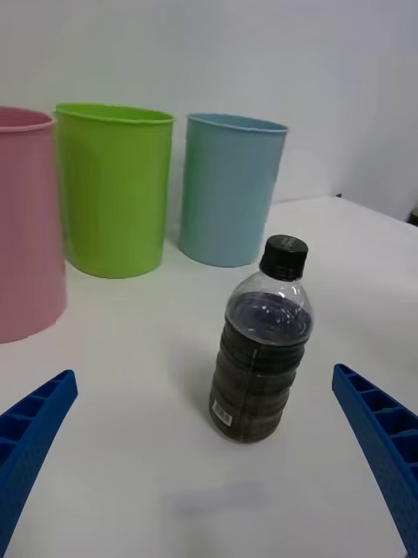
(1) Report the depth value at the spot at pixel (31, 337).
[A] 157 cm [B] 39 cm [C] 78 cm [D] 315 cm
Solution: B
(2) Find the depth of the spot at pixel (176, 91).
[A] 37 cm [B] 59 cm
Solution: B
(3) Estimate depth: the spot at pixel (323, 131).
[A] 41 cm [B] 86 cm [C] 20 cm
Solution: B
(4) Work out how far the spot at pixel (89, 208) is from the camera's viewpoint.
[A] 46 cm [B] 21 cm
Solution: A
